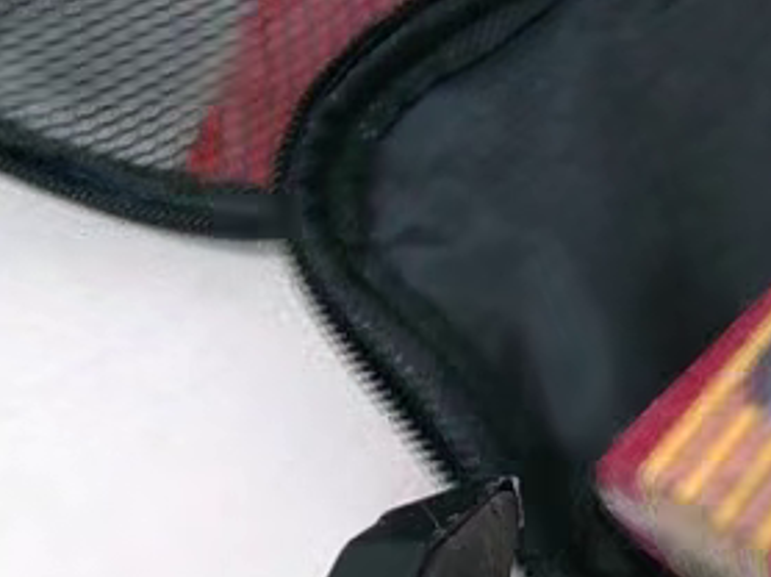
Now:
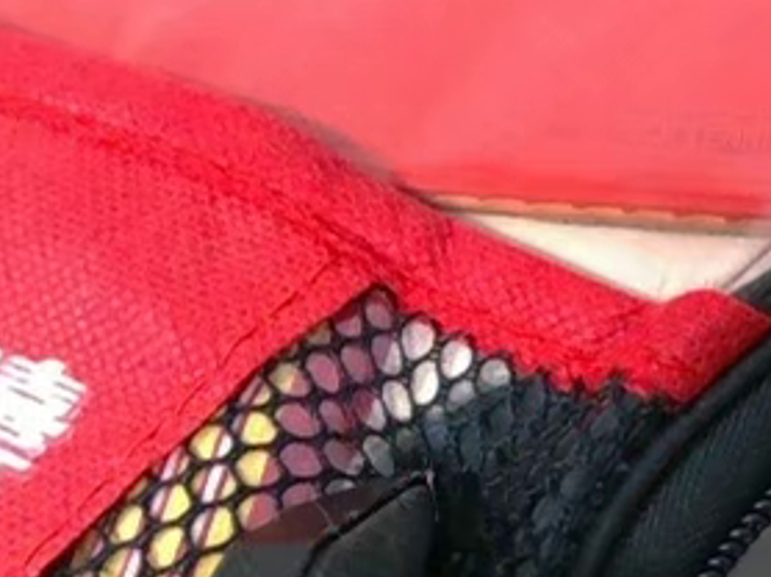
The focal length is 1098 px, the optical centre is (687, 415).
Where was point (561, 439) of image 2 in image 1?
moved
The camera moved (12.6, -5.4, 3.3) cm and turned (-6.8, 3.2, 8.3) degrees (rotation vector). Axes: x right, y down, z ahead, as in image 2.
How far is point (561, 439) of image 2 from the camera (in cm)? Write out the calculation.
Match in image 1: it moved, so can't triangulate
Depth ~ 9.5 cm
